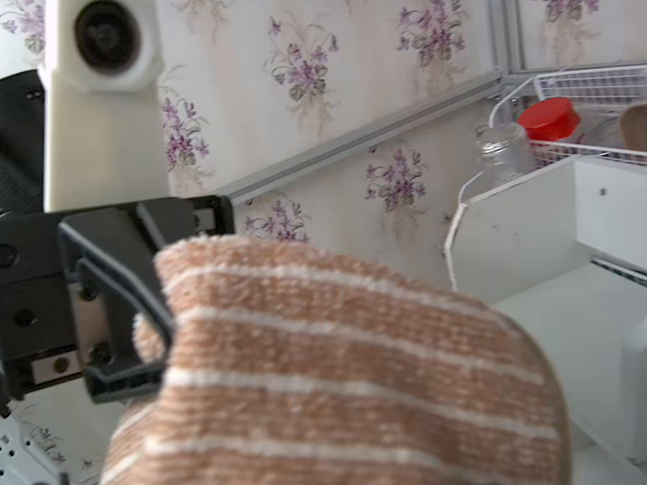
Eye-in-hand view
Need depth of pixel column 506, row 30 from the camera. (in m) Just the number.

0.750

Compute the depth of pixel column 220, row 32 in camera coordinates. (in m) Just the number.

0.648

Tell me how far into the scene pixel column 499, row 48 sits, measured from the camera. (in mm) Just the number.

764

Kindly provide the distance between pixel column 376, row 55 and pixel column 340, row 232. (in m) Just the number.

0.280

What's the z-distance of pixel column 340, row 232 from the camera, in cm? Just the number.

78.7

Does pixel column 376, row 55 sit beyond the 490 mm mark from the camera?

yes

